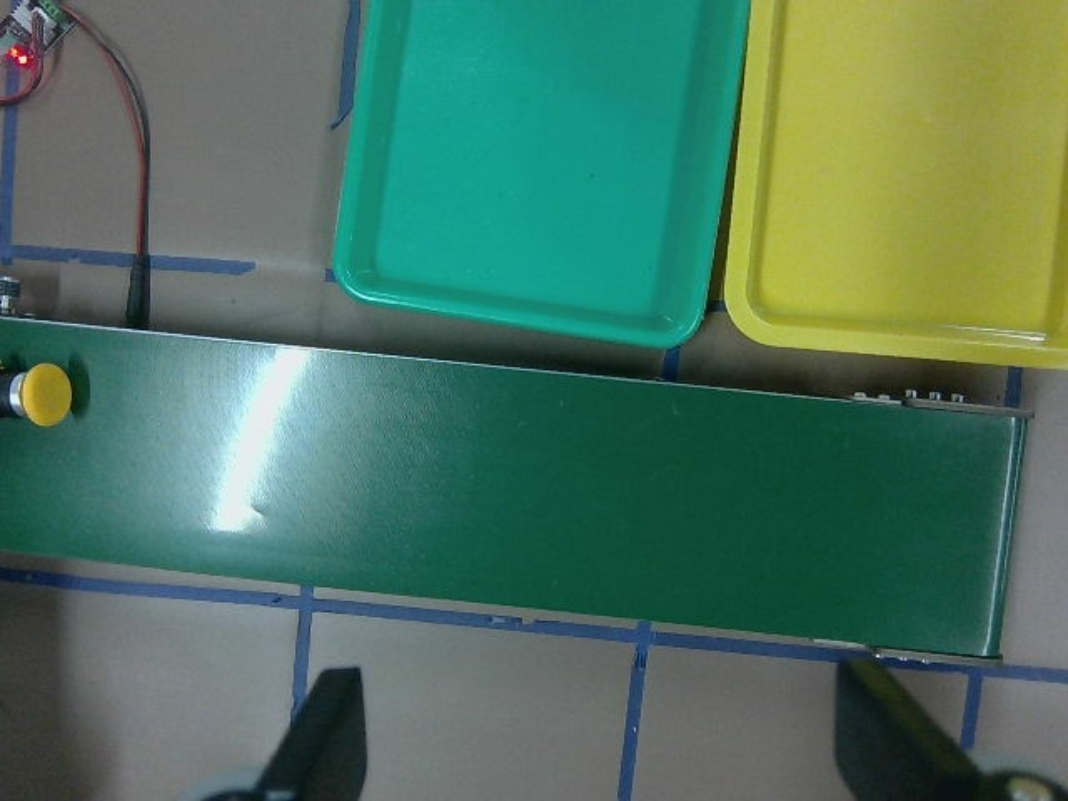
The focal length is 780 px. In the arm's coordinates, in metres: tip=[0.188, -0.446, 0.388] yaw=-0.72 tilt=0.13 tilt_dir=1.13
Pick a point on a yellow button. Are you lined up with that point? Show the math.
Yellow button: pixel (45, 384)
Where the gripper would land: (578, 499)
Error right in the image ~ -0.322 m
Error up in the image ~ 0.078 m
Image right, in the arm's axes = (cos(yaw), sin(yaw)) = (cos(-0.72), sin(-0.72)) = (0.752, -0.659)
Image up, in the arm's axes = (-sin(yaw), cos(yaw)) = (0.659, 0.752)
Move = error right * image right + error up * image up = -0.322 * (0.752, -0.659) + 0.078 * (0.659, 0.752) = (-0.191, 0.271) m
New position = tip + move = (0.188, -0.446) + (-0.191, 0.271) = (-0.003, -0.175) m
Length of the move = sqrt((-0.191)**2 + 0.271**2) = 0.332 m
Lined up (within 0.02 m)? 0.332 >= 0.02, so no
